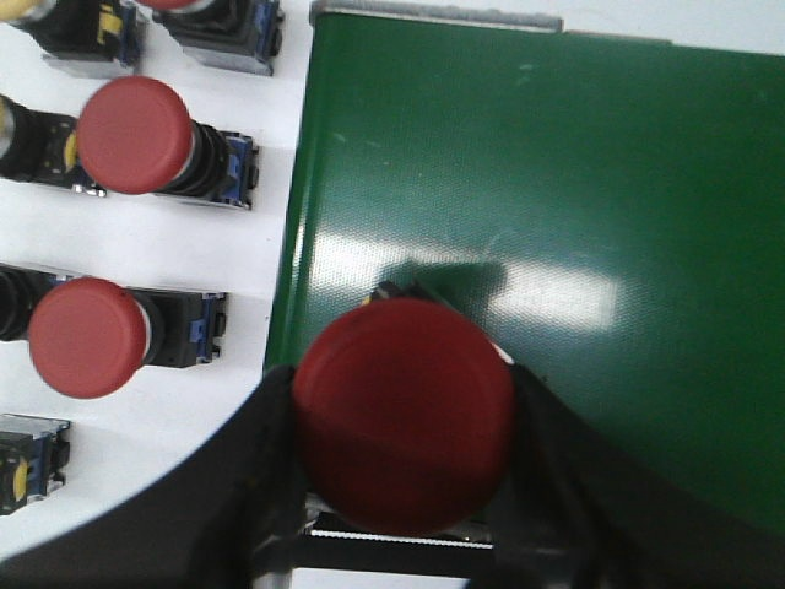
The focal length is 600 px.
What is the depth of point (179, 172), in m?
0.194
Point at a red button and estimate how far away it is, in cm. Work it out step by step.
Location: (88, 330)
Edges: (88, 277), (88, 398)
Size in pixels = 398 - 277 = 121 px
Physical size ~ 3.7 cm
Depth = focal length * physical size / size in pixels = 600 * 3.7 / 121 = 18.3 cm
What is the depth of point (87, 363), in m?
0.189
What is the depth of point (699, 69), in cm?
17.8
